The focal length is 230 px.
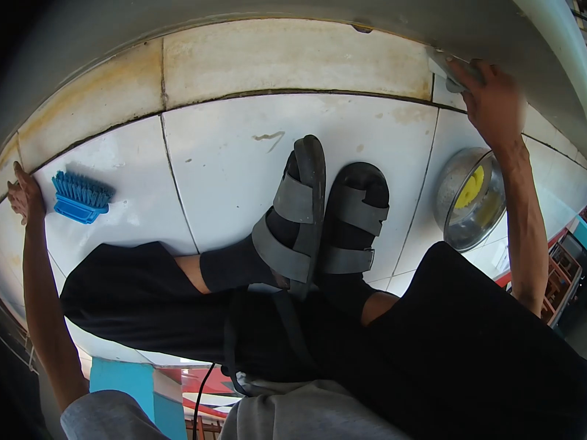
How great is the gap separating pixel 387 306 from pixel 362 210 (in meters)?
0.13

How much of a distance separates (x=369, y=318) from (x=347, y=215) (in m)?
0.14

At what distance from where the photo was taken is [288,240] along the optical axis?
0.876 feet

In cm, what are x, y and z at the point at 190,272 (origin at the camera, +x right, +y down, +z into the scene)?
(-15.7, 7.8, 31.1)

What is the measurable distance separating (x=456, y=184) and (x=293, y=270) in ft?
0.92

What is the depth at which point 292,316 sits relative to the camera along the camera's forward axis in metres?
0.31

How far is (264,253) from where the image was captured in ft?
0.95

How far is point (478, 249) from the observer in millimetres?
549

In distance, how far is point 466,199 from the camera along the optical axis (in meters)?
0.34

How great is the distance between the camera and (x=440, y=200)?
0.33 metres

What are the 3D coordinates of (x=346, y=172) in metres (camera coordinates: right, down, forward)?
(0.073, -0.068, 0.306)

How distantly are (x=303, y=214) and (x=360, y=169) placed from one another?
0.13 meters

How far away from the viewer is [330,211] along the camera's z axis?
330 mm

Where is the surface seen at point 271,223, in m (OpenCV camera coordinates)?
(-0.026, 0.005, 0.271)

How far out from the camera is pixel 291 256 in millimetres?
280

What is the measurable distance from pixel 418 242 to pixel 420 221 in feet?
0.21

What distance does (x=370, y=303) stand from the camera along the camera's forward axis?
27.0 centimetres
